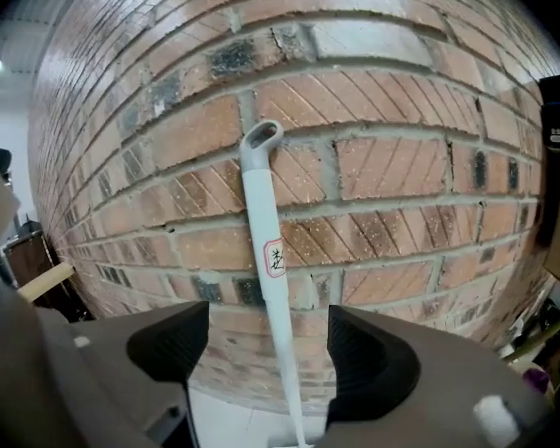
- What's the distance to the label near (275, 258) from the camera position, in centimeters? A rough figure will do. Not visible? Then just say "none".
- The label near (275, 258) sits about 11 cm away.
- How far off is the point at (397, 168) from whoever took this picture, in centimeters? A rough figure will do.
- The point at (397, 168) sits about 11 cm away.
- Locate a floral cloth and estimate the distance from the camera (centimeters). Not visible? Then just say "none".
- none
